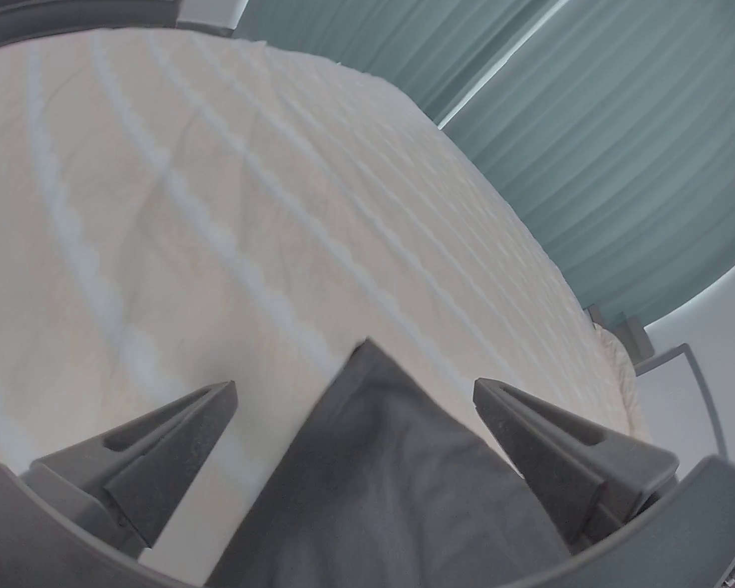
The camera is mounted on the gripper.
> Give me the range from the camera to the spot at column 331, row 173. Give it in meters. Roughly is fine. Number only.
0.26
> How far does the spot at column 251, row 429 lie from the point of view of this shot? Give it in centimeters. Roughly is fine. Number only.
11
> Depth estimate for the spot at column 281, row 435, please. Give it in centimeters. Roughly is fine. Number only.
12
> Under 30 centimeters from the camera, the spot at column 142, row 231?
Yes
